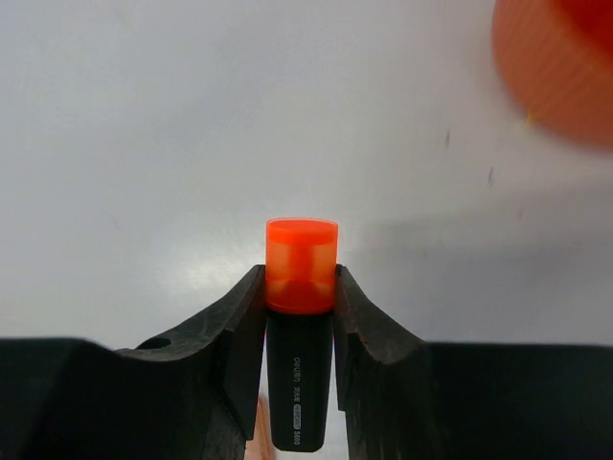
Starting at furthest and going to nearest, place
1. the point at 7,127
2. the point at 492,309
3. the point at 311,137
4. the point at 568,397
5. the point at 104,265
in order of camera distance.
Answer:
the point at 7,127, the point at 104,265, the point at 311,137, the point at 492,309, the point at 568,397

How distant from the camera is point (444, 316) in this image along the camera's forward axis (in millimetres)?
249

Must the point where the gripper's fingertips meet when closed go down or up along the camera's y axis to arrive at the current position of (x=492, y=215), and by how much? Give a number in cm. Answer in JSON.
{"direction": "up", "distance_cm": 2.7}

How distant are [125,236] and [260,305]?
0.23 metres

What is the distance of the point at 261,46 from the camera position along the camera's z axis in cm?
29.8

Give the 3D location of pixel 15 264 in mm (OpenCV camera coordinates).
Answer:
(-265, 33, 329)

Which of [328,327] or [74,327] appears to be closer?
[328,327]

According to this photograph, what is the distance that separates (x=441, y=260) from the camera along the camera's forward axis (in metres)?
0.25

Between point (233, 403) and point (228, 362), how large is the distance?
0.01 m

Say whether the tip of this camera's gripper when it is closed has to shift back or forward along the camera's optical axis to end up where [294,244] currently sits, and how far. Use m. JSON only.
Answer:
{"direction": "back", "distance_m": 0.024}

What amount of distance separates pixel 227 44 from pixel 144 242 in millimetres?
175

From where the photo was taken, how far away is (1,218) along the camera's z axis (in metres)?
0.34

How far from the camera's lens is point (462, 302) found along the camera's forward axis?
0.25 metres

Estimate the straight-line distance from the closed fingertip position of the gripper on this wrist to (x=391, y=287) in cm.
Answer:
12.6

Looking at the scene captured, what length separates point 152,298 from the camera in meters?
0.30

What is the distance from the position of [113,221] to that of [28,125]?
0.441 feet

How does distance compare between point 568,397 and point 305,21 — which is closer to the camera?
point 568,397

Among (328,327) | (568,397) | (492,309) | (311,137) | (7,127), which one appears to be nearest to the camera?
(568,397)

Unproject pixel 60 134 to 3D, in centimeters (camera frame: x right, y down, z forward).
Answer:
(-22.8, -8.3, 33.3)

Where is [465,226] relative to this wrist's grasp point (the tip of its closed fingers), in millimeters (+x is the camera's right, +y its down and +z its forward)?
(107, -20, 102)

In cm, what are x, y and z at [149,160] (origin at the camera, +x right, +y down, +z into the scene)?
(-13.7, -5.5, 31.0)

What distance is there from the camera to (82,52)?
0.34 meters

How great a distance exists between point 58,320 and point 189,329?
302mm

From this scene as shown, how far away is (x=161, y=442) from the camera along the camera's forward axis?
0.173 ft

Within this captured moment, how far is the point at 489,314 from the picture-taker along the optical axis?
243mm

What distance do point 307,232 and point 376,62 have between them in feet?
0.66

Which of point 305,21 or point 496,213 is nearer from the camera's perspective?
point 496,213
